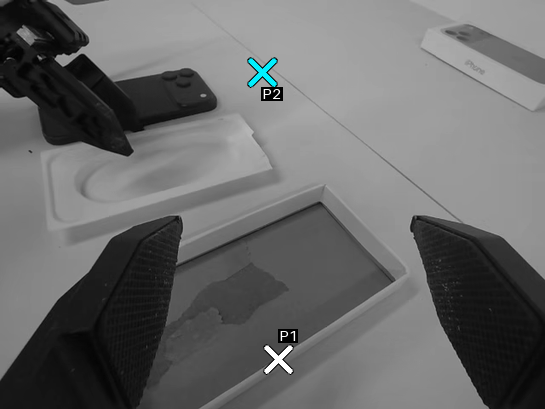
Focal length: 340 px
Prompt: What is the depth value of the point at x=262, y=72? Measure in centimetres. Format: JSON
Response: {"estimate_cm": 39.4}

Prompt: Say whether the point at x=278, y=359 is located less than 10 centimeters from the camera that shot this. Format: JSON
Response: {"estimate": false}

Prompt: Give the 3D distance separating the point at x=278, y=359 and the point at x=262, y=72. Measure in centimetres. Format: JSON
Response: {"estimate_cm": 32.3}

